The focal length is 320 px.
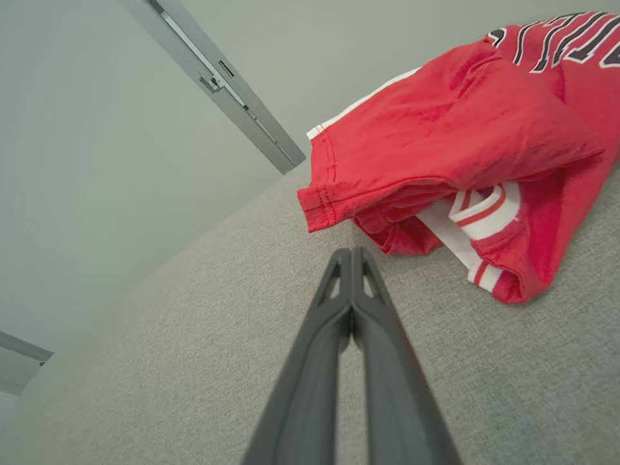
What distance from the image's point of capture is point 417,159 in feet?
0.53

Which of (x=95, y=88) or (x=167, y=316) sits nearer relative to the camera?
(x=167, y=316)

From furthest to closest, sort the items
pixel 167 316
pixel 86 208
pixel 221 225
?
pixel 86 208 → pixel 221 225 → pixel 167 316

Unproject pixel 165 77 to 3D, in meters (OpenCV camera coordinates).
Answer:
(-0.268, -0.288, 0.607)

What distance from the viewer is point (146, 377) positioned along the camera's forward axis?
30.6cm

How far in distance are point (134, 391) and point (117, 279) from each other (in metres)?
0.64

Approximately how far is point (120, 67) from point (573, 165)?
2.287ft

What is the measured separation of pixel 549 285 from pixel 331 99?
0.60 m

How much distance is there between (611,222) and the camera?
0.14 metres

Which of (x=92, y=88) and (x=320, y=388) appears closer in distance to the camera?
(x=320, y=388)

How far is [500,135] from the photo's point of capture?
140mm

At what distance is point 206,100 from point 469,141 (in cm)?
60.2

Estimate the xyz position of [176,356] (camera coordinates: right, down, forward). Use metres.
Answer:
(-0.119, 0.111, 0.295)

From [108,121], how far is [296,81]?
1.210ft

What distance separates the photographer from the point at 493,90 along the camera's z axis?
167 millimetres

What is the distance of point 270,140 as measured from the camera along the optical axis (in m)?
0.70

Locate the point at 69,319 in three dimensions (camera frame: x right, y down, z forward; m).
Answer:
(-0.654, 0.237, 0.909)

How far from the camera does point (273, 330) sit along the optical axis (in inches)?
9.26

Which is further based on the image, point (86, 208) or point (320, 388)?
point (86, 208)

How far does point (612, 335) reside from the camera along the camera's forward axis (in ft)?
0.37

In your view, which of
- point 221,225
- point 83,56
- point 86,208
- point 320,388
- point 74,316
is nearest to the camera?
point 320,388

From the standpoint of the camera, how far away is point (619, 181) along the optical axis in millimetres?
148

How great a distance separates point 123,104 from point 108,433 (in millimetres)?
564
